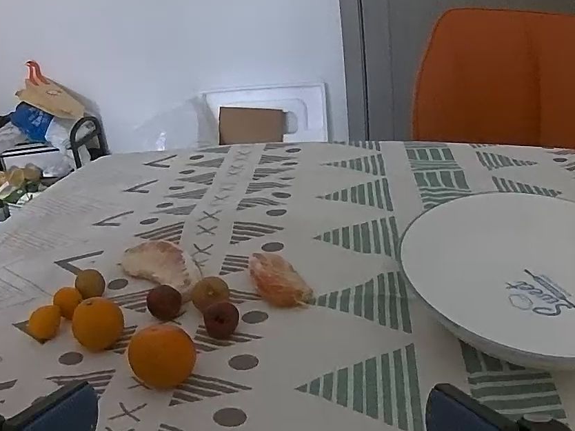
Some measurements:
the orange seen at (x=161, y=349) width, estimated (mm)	43
